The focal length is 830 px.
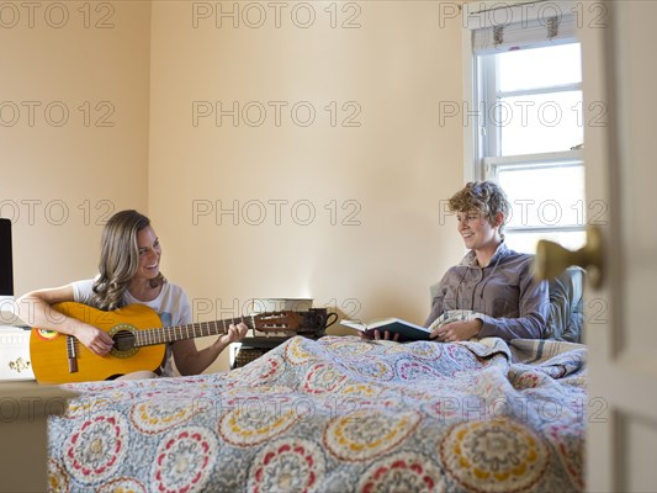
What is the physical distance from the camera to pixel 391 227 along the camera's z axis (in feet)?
12.8

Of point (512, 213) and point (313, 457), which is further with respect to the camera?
point (512, 213)

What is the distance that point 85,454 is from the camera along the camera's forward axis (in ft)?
4.78

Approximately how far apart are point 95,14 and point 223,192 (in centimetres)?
119

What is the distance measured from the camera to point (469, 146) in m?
3.69

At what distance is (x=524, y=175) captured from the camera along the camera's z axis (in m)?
3.65

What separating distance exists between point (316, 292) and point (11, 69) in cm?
187

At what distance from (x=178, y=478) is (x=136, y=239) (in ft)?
5.73

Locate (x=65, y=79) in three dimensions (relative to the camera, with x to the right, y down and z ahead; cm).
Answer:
(-137, -87, 429)

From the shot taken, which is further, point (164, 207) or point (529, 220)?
point (164, 207)

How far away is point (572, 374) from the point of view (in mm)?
2076

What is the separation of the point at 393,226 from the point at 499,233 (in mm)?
692

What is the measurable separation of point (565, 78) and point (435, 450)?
8.99ft

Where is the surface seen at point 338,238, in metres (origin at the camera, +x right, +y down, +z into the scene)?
(0.05, -0.04, 4.06)

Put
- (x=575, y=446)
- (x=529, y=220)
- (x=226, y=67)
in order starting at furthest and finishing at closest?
(x=226, y=67)
(x=529, y=220)
(x=575, y=446)

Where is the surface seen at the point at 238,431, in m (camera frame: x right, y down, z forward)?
(-0.15, 0.30, 1.34)

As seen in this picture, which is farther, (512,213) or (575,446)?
(512,213)

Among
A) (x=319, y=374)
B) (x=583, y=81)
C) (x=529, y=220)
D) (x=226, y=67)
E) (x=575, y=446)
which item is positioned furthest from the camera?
(x=226, y=67)

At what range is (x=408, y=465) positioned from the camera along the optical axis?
1161 mm

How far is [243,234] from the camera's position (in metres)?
4.36

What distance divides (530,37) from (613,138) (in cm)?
291

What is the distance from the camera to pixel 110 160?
14.7ft

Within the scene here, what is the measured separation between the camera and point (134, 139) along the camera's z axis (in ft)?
15.1
